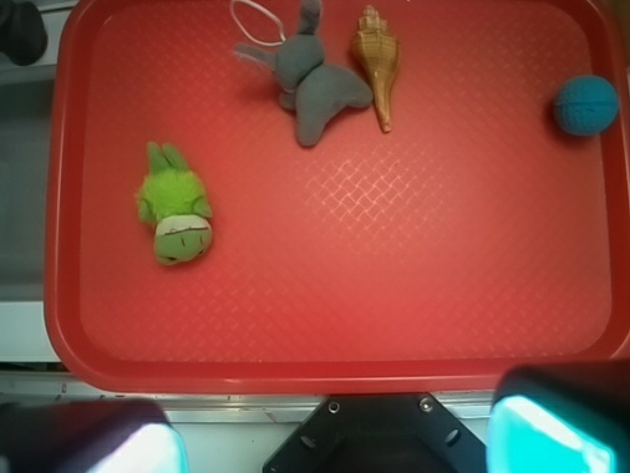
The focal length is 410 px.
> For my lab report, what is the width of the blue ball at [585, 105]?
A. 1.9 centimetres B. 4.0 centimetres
B. 4.0 centimetres
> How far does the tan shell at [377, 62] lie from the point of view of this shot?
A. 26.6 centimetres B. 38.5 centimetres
A. 26.6 centimetres
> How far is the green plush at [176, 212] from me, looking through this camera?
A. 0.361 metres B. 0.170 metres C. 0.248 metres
C. 0.248 metres
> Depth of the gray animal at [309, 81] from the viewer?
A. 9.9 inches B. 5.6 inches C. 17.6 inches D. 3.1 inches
A. 9.9 inches
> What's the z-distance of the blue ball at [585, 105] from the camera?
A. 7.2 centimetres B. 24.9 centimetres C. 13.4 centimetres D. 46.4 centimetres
B. 24.9 centimetres
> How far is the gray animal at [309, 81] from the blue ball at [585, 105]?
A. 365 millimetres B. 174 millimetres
B. 174 millimetres
